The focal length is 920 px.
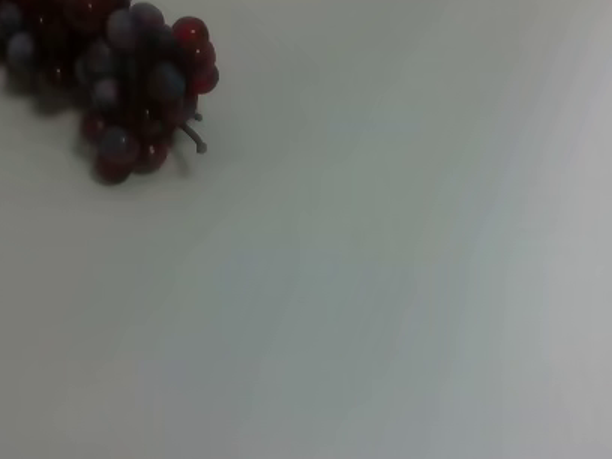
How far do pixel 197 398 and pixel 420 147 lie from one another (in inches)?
7.03

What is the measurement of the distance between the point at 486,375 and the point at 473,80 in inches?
7.18

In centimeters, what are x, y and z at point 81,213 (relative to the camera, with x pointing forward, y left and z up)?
(46.5, 11.2, 0.8)

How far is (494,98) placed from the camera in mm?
504

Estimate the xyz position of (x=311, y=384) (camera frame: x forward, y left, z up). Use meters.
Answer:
(0.406, -0.002, -0.069)

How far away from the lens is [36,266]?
0.45 m

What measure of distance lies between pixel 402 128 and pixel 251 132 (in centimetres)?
8.1

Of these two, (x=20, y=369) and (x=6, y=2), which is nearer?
(x=20, y=369)

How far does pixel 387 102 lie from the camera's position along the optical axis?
50.4cm

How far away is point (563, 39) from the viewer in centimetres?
52.8

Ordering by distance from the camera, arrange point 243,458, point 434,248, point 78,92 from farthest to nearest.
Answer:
point 78,92 → point 434,248 → point 243,458

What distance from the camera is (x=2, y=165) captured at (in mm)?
484

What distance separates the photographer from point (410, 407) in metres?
0.40

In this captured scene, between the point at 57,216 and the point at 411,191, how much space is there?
7.00 inches

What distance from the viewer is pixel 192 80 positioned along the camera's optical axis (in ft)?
1.44

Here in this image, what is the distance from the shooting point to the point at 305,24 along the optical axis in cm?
54.2

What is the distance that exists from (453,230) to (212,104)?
152mm

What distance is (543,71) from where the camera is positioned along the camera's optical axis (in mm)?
514

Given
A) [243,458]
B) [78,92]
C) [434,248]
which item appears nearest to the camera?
[243,458]

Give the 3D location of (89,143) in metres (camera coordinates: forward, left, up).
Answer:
(0.490, 0.114, 0.045)

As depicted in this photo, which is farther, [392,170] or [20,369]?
[392,170]

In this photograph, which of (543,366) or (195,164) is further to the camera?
(195,164)

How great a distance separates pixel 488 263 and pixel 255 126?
0.480 feet
